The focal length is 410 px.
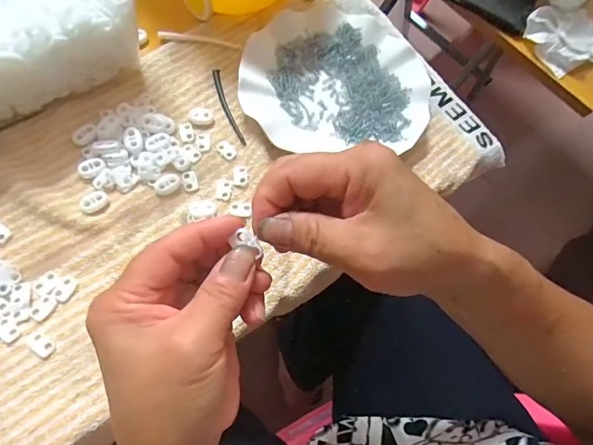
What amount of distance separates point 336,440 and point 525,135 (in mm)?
1204

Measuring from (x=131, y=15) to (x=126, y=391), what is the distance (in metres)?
0.290

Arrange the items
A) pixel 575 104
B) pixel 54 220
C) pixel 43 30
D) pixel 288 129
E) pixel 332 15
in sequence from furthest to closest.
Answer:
pixel 575 104
pixel 332 15
pixel 288 129
pixel 54 220
pixel 43 30

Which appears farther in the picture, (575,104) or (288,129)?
(575,104)

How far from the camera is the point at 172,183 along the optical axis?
0.350 m

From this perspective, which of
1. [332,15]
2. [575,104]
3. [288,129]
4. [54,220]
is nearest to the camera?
[54,220]

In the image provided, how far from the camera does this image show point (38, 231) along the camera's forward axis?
32.4 centimetres

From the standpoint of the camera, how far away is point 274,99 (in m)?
0.396

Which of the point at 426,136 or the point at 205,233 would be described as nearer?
the point at 205,233

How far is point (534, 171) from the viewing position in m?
1.302

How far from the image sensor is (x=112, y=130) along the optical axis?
35.3cm

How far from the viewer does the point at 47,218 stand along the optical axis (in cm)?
32.5

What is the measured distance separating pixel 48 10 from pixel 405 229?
306 mm

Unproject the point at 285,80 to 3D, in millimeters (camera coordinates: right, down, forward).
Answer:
(-11, -140, 405)

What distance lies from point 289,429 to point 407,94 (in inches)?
16.13

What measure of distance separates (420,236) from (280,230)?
0.219 ft

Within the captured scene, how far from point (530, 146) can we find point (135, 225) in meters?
1.279

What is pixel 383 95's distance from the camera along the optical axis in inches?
16.27

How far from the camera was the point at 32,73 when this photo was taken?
0.308 m

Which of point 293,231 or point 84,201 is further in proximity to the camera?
point 84,201

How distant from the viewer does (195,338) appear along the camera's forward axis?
173mm

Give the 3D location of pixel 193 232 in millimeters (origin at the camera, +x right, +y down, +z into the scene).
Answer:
(-50, 5, 198)

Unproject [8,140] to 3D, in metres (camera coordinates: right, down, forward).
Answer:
(-0.241, -0.069, 0.339)
